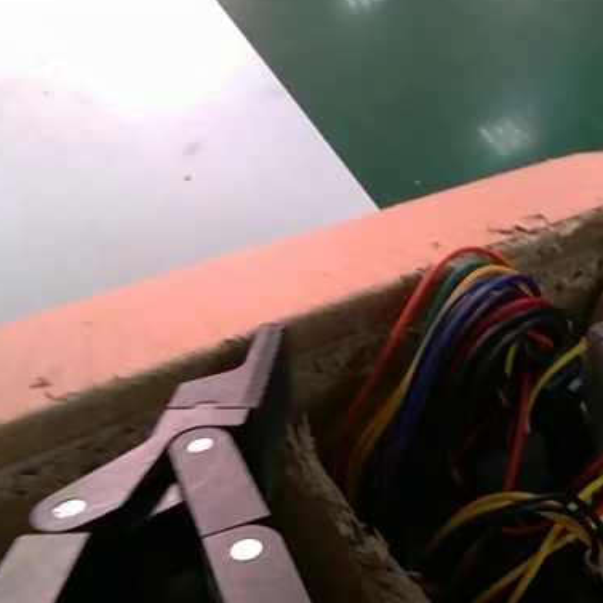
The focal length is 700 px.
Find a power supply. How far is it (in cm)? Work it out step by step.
Pixel: (493, 418)
Endpoints: (399, 317), (579, 596)
Apparent span = √((579 - 399)² + (596 - 317)²) = 332 px
Physical span ≈ 7.8 cm
Distance from the camera = focal length × physical span / apparent span = 700 × 7.8 / 332 = 16.4 cm
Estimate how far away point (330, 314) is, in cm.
17.1
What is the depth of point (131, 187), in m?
0.554
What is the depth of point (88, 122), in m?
0.593
